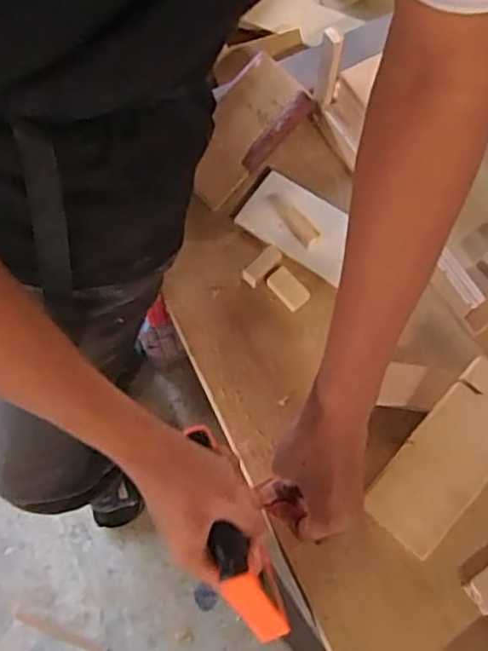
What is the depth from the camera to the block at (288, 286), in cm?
61.7
